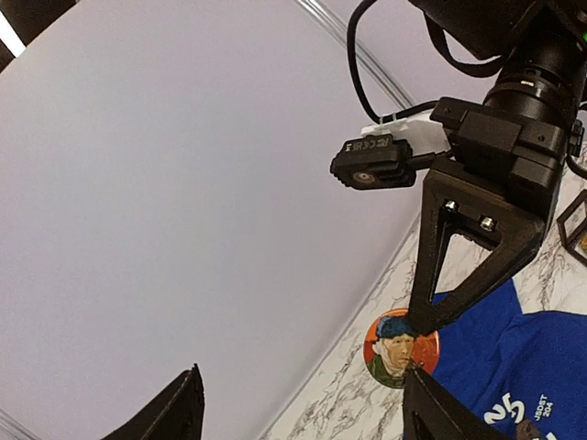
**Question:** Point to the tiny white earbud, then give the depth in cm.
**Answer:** I can't see the tiny white earbud here.

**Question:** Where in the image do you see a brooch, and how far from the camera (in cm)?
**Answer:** column 401, row 350, 14.7 cm

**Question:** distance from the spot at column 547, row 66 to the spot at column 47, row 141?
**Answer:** It's about 69.3 cm.

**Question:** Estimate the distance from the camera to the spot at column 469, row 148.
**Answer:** About 12.0 cm.

